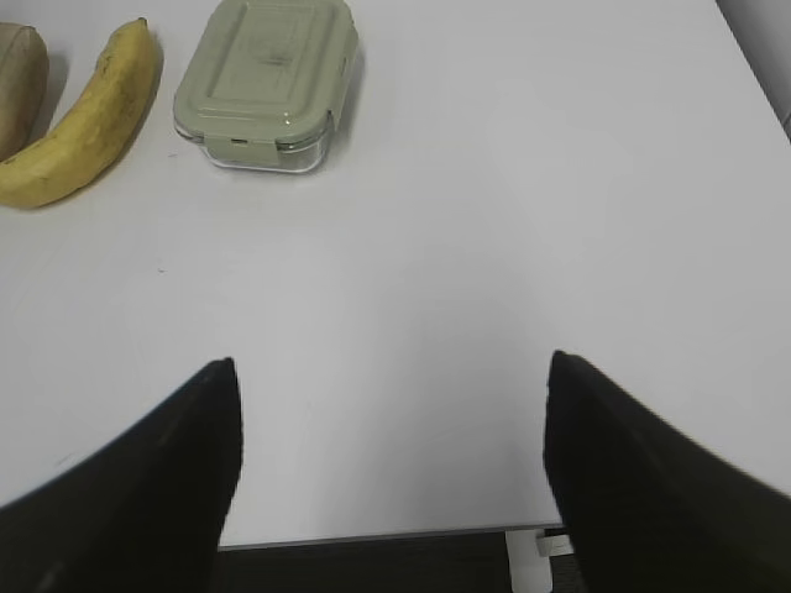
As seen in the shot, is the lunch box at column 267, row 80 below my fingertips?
No.
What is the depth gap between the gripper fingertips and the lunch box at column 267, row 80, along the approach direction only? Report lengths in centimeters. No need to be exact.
31cm.
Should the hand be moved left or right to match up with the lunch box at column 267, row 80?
Left.
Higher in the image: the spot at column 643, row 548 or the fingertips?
The fingertips.
